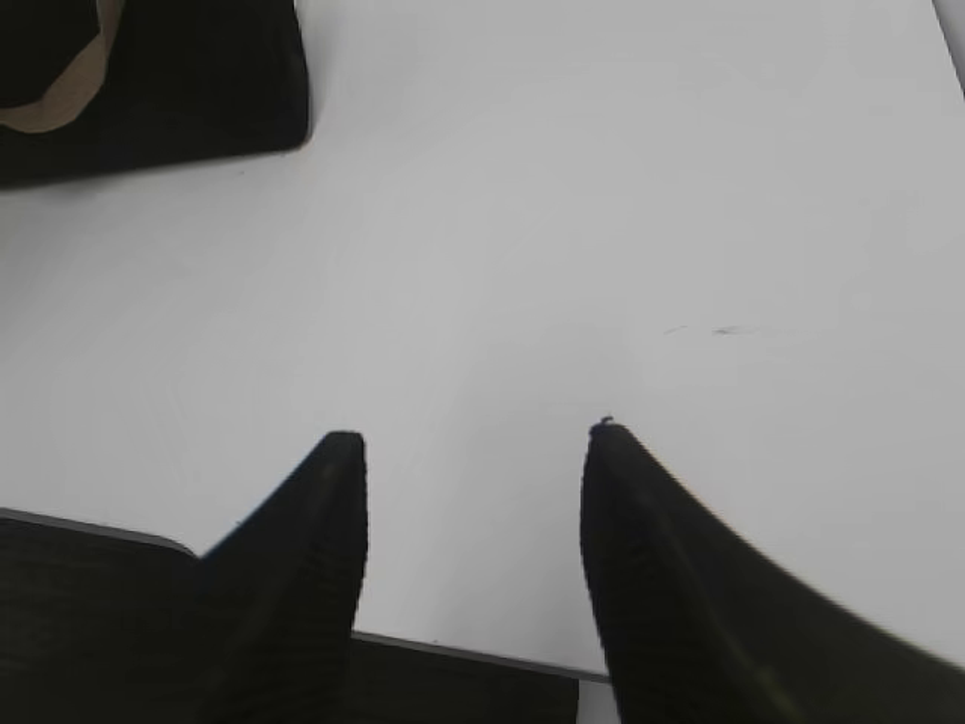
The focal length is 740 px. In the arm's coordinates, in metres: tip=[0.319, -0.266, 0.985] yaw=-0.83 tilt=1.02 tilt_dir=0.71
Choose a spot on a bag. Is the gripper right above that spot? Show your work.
Bag: pixel (166, 76)
Where the gripper would land: (446, 691)
Offset right in the image ≈ -0.143 m
Offset up in the image ≈ 0.270 m
Image right, in the arm's axes = (cos(yaw), sin(yaw)) = (cos(-0.83), sin(-0.83)) = (0.675, -0.738)
Image up, in the arm's axes = (-sin(yaw), cos(yaw)) = (0.738, 0.675)
Move = offset right · image right + offset up · image up = -0.143 · (0.675, -0.738) + 0.270 · (0.738, 0.675) = (0.103, 0.288) m
New position = tip + move = (0.319, -0.266) + (0.103, 0.288) = (0.422, 0.022) m
Length of the move = √(0.103² + 0.288²) = 0.306 m
Lined up (within 0.02 m)? 0.306 ≥ 0.02, so no
